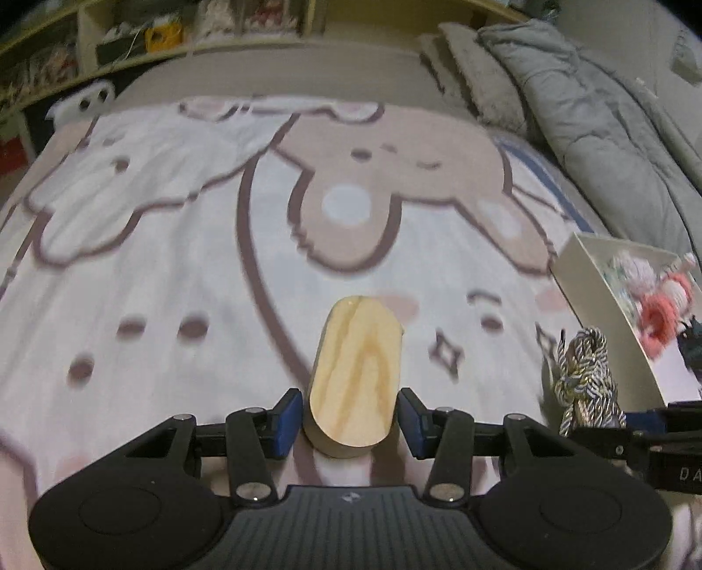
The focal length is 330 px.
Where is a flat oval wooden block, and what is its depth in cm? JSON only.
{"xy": [358, 373], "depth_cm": 15.0}
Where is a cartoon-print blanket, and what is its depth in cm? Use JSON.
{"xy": [176, 263], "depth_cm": 20.8}
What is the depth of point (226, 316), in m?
0.193
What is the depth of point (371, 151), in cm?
34.3
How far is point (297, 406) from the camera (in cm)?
13.5
